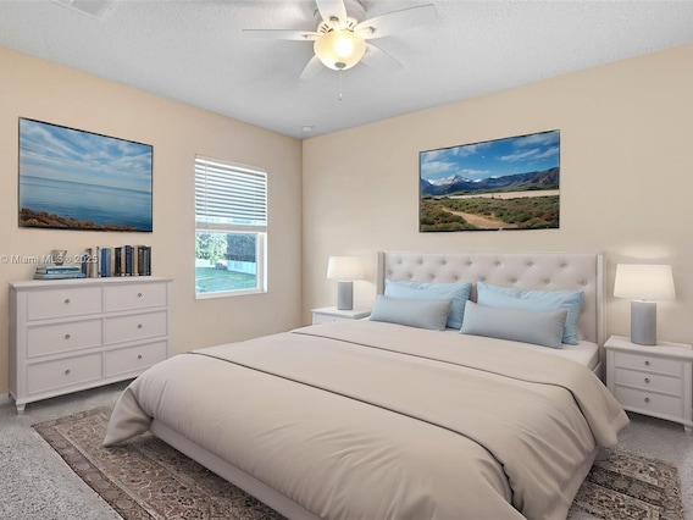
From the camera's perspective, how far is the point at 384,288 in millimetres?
4154

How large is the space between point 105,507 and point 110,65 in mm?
2981

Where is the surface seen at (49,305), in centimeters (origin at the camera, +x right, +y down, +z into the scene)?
(-208, 32, 276)

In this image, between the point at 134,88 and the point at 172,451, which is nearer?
the point at 172,451

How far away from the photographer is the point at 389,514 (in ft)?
3.90

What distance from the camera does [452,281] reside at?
3743 millimetres

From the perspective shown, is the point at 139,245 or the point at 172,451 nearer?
the point at 172,451

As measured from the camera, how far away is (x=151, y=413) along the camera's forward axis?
7.04 feet

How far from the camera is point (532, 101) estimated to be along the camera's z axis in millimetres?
3430

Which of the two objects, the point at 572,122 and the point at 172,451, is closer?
the point at 172,451

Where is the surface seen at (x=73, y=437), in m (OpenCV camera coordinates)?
(-1.64, 1.06, 2.38)

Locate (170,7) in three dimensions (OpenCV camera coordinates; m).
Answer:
(-1.04, -1.48, 2.34)

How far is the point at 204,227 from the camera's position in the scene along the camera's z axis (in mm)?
4105

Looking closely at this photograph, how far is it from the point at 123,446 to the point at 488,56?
347cm

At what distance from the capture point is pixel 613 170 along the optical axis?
310 cm

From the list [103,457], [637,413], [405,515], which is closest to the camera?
[405,515]

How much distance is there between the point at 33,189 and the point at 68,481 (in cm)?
213

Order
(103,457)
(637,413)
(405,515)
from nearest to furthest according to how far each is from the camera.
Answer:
(405,515), (103,457), (637,413)

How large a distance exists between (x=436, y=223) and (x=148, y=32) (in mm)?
2790

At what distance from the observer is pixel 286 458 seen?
146 cm

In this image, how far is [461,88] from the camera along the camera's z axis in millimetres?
3509

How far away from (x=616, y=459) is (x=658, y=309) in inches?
49.5

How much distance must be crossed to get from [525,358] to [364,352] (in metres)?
0.91
